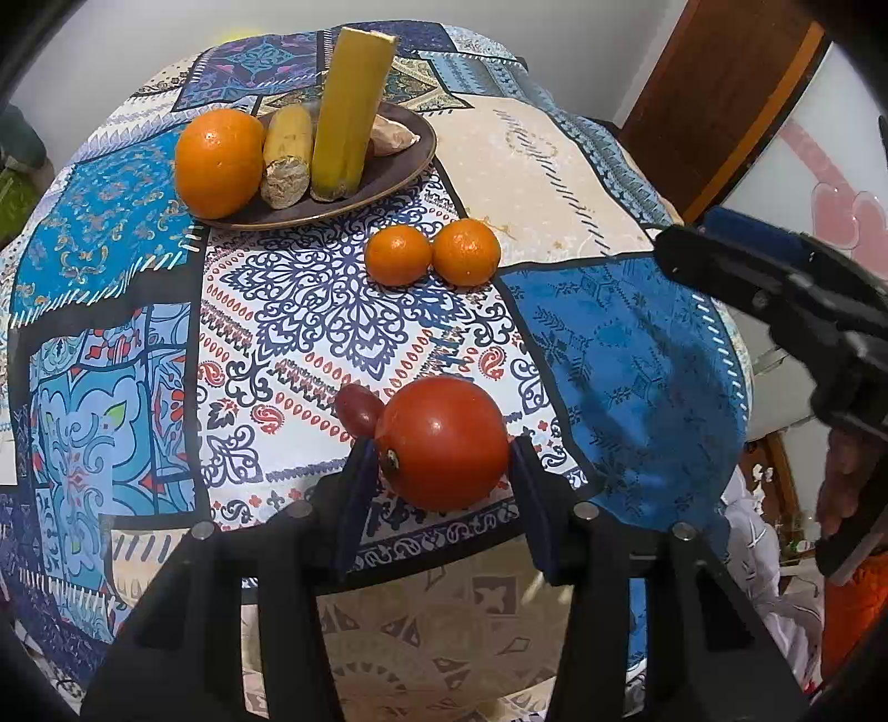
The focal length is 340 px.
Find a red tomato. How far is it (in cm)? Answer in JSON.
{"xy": [444, 442], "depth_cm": 10.1}
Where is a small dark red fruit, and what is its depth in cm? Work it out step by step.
Location: (357, 409)
Endpoints: (347, 432), (366, 387)
Span in the image = √((366 - 347)² + (432 - 387)²) = 49 px
Real span ≈ 2.0 cm
Depth = focal length · real span / span in the image = 340 · 2.0 / 49 = 13.9 cm
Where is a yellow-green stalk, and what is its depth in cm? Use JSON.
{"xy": [346, 111], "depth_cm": 14.5}
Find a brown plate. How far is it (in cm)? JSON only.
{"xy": [388, 173], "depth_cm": 20.3}
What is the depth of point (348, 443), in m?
0.134
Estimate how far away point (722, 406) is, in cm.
18.7
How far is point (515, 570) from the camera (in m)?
0.114
